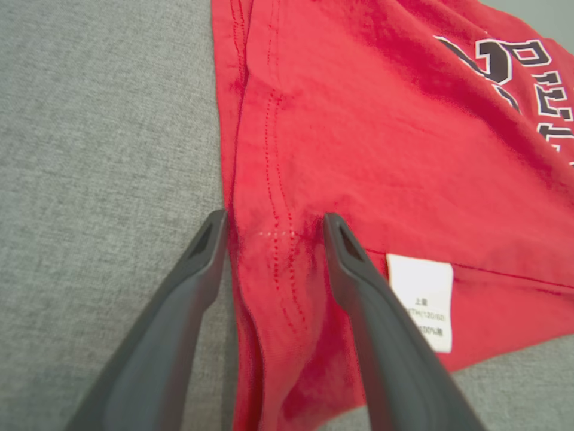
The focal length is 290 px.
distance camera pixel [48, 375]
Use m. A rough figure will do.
About 0.07 metres.
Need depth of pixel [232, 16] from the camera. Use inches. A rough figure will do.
About 6 inches.
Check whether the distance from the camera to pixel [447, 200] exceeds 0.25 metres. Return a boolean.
False
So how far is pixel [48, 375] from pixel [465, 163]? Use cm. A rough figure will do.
About 19 centimetres.
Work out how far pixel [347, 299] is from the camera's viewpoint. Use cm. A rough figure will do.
About 8 centimetres.
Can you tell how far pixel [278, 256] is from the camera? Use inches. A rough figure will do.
About 4 inches.
